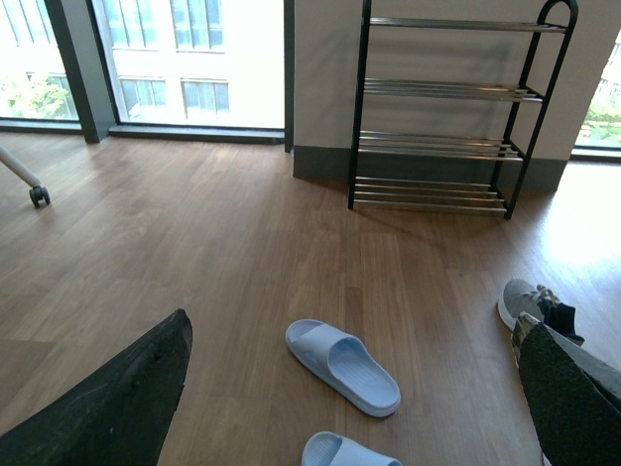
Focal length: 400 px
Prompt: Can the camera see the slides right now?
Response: yes

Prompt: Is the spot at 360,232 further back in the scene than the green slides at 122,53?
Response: not found

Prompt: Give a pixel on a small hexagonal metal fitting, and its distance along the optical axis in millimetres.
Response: not in this picture

